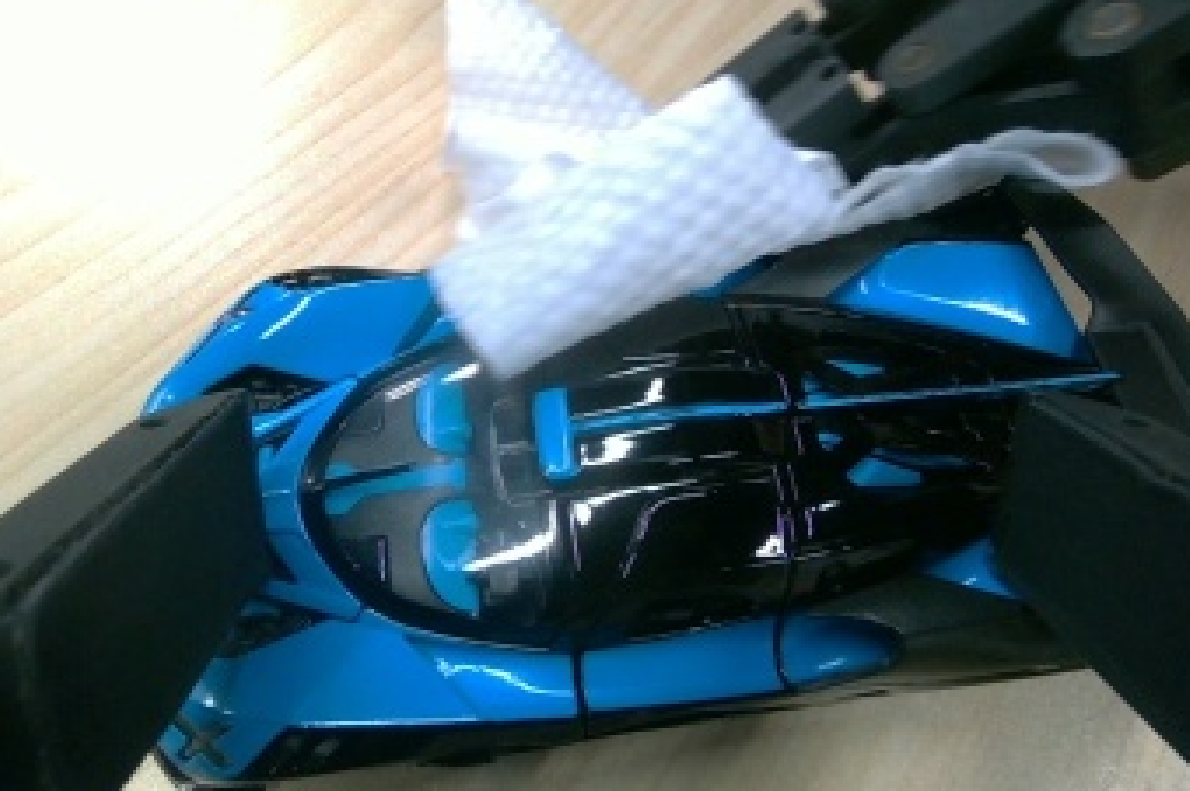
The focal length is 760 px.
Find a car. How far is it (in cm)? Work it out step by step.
Location: (649, 537)
Opposite edges: (659, 306), (708, 717)
Size in the image = sqrt((708 - 659)^2 + (717 - 306)^2) = 414 px
Physical size: about 4.7 cm
Depth = focal length * physical size / size in the image = 760 * 4.7 / 414 = 8.6 cm
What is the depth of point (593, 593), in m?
0.083
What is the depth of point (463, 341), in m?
0.090
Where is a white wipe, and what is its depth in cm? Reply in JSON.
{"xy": [631, 201], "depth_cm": 8.7}
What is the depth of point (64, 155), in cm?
14.5
